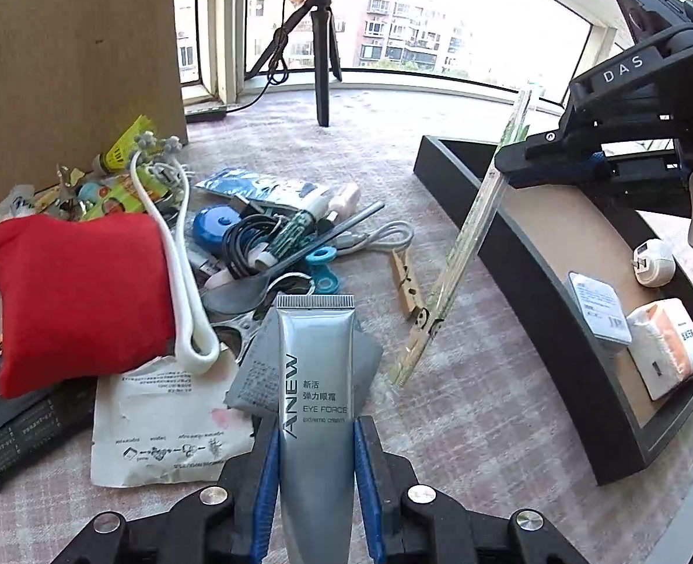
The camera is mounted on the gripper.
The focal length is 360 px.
The depth at pixel (293, 329) is 11.7 cm.
Seen from the camera, pixel (343, 63) lies further off than pixel (293, 204) by about 26.0 cm.
The Euclidean distance from pixel (343, 63) to pixel (418, 561) measures 64.9 cm.
The estimated depth of pixel (418, 561) from the camera is 5.8 cm.
Seen from the camera, pixel (613, 402) lies at a depth of 17.7 cm.
Pixel (605, 211) lies at roughly 42.8 cm from the camera.
